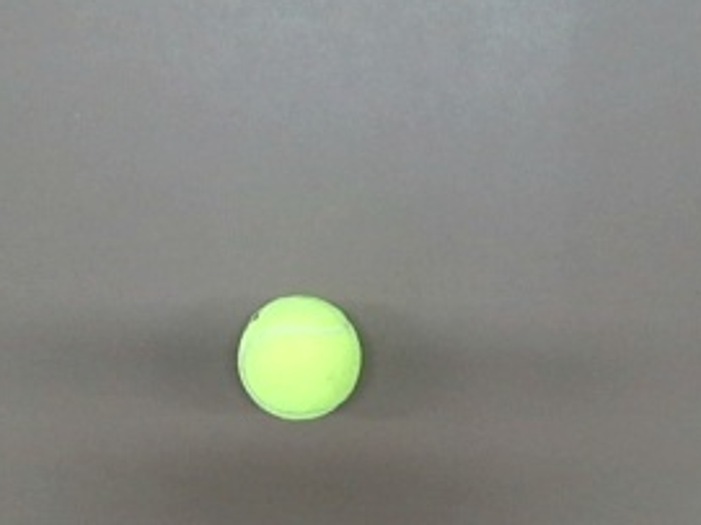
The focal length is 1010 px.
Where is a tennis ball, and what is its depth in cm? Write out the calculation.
Pixel: (298, 345)
Edge pixels: (300, 296), (300, 420)
Size in the image = 420 - 296 = 124 px
Actual size: about 5.8 cm
Distance from the camera = focal length * actual size / size in the image = 1010 * 5.8 / 124 = 47.2 cm
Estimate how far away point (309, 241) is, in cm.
55.7
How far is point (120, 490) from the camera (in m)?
0.585
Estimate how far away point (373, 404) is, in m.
0.570
